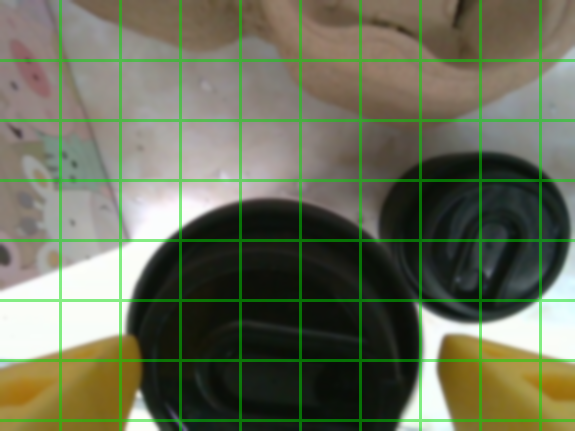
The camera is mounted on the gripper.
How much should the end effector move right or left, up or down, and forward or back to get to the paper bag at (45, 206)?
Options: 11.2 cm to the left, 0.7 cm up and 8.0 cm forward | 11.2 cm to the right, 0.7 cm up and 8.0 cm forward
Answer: 11.2 cm to the left, 0.7 cm up and 8.0 cm forward
